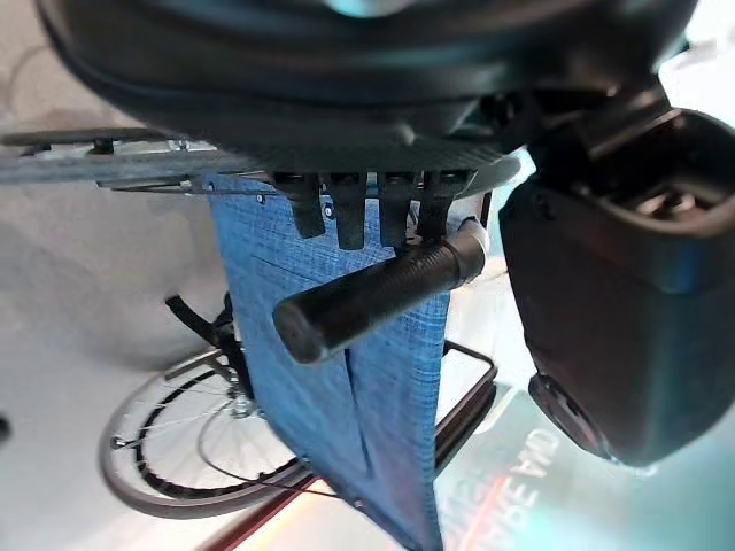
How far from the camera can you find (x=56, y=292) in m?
0.68

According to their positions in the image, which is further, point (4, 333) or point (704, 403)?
point (4, 333)

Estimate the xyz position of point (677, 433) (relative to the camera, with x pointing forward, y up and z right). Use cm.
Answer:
(6.4, -2.8, 5.5)

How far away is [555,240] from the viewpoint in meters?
0.07

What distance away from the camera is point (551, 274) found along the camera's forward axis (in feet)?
0.23

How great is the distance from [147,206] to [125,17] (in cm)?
89.0

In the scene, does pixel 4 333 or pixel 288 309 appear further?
pixel 4 333

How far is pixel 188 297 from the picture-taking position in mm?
895

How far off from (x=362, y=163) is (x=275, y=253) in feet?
1.17

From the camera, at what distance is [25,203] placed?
2.016 ft

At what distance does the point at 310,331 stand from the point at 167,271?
2.824ft

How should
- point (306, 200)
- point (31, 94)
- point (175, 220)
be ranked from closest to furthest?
point (306, 200), point (31, 94), point (175, 220)

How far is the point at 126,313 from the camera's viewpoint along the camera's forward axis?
2.581 ft

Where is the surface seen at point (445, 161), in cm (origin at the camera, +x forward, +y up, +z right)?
(7.3, 2.6, 1.3)

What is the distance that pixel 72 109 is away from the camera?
0.63 m

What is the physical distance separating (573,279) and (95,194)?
0.90 metres

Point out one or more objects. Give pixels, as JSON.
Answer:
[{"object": "black grip", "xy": [368, 293]}]

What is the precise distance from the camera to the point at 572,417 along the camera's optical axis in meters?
0.08
